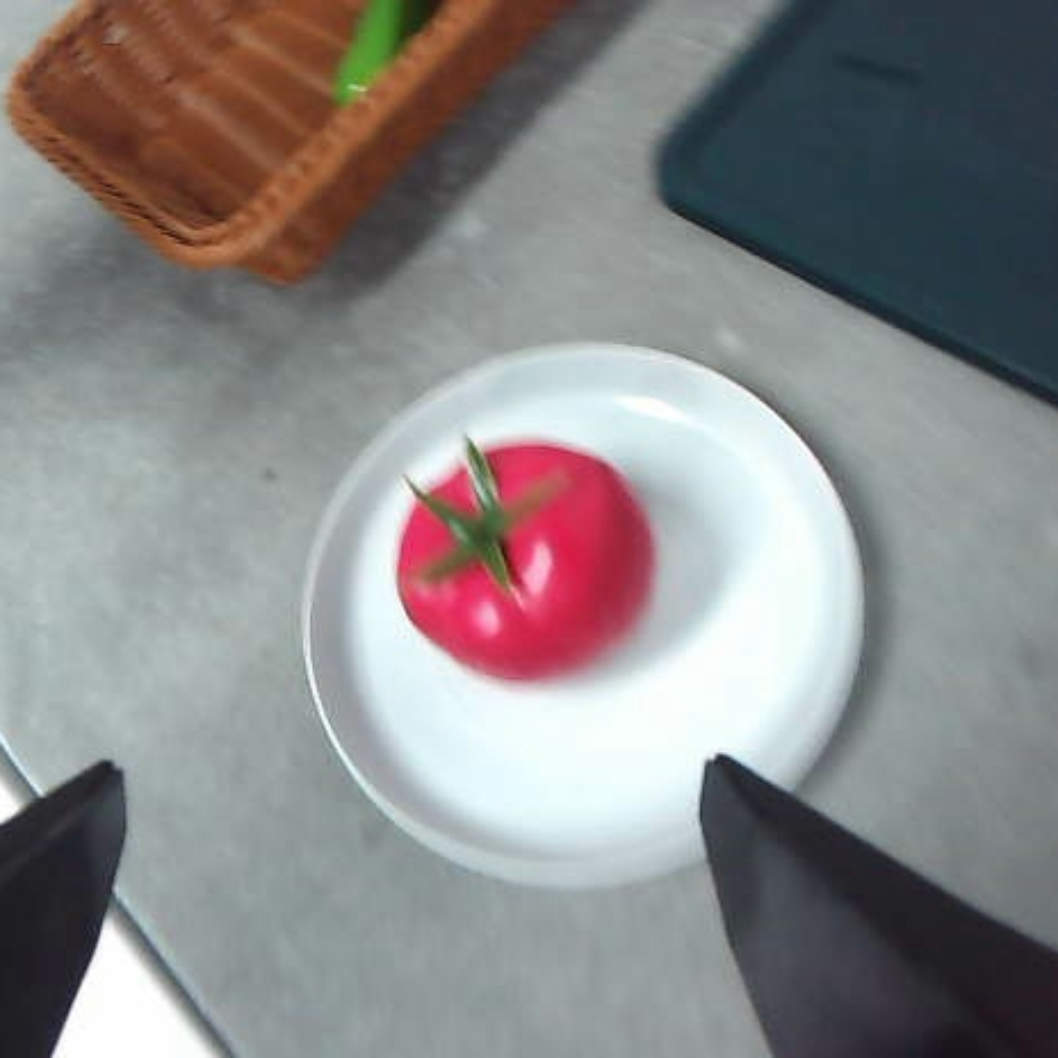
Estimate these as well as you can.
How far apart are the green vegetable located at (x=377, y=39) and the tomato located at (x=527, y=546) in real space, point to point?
26.1 centimetres
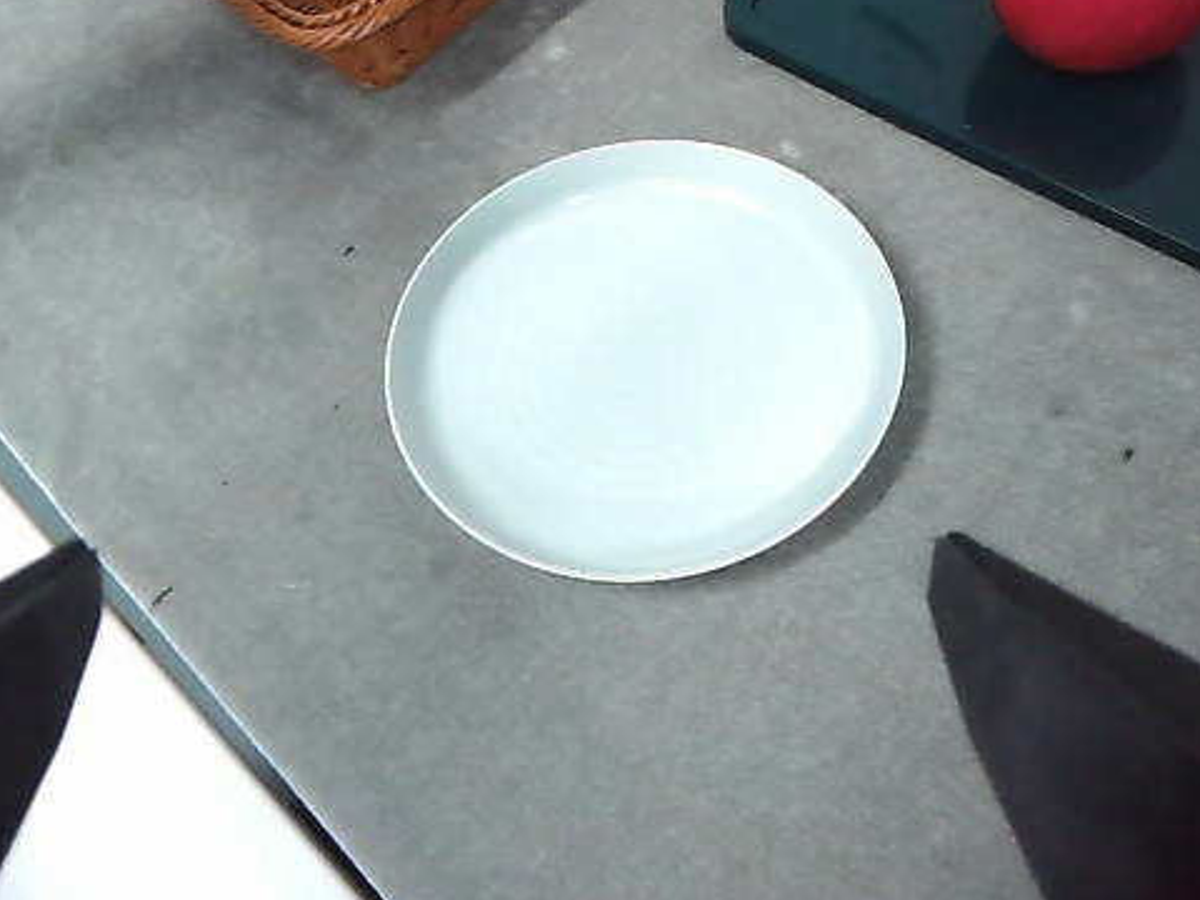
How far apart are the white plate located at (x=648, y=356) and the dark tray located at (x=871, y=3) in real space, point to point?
19.8 centimetres
